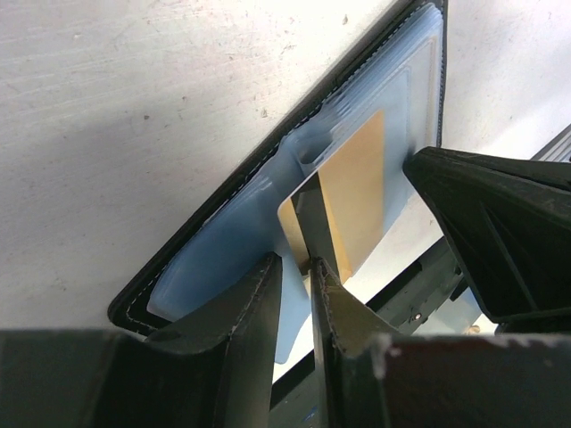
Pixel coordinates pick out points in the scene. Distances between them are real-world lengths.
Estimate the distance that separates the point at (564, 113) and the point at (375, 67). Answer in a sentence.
The distance of the point at (564, 113) from the point at (375, 67) is about 16.8 inches.
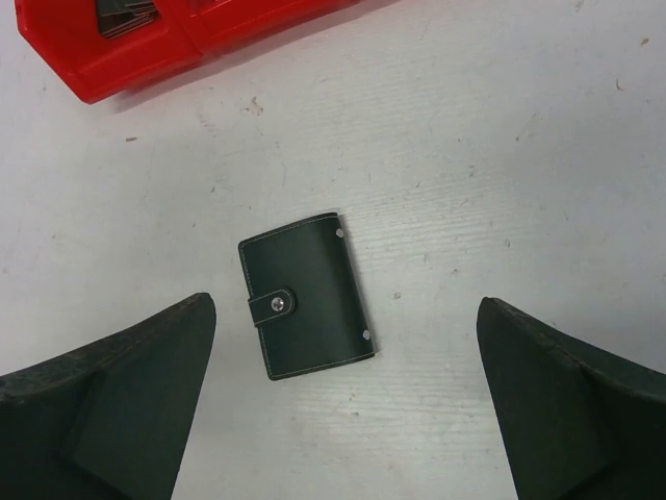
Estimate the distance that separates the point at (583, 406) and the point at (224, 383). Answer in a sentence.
The distance of the point at (583, 406) from the point at (224, 383) is about 12.6 inches.
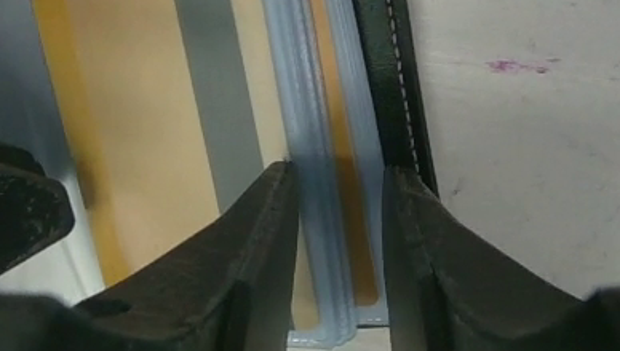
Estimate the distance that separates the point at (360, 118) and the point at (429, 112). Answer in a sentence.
The distance of the point at (360, 118) from the point at (429, 112) is about 0.7 inches.
